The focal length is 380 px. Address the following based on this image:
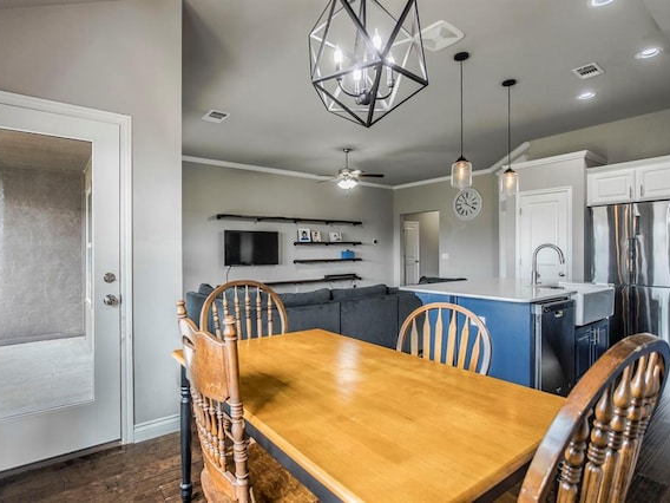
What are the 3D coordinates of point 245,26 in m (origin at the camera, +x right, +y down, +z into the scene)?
(-0.67, -1.69, 2.83)

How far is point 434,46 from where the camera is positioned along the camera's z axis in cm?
312

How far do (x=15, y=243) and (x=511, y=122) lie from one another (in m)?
5.28

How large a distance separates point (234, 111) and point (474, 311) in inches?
138

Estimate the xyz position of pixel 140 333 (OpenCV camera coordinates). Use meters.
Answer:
(-1.26, 0.53, 2.41)

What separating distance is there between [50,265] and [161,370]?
936 mm

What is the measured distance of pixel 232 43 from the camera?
305 cm

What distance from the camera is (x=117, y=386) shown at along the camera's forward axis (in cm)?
232

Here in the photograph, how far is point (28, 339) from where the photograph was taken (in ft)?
7.09

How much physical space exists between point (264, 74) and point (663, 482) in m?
4.05

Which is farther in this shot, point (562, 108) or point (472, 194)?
point (472, 194)

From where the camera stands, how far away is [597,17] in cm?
281

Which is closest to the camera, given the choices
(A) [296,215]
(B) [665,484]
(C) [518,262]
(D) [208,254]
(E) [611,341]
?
(B) [665,484]

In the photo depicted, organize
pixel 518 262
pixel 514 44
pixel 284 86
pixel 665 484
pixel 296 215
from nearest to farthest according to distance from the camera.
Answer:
pixel 665 484, pixel 514 44, pixel 284 86, pixel 518 262, pixel 296 215

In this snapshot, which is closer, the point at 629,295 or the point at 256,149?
the point at 629,295

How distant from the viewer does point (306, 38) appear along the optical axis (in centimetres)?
303

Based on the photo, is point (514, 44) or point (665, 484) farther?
point (514, 44)

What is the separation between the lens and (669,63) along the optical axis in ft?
11.6

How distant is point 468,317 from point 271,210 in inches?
237

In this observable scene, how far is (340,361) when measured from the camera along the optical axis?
61.8 inches

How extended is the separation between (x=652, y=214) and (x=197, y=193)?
20.6 ft

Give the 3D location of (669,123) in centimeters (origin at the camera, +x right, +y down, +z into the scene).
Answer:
(403, -155, 468)

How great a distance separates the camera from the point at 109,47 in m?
2.30
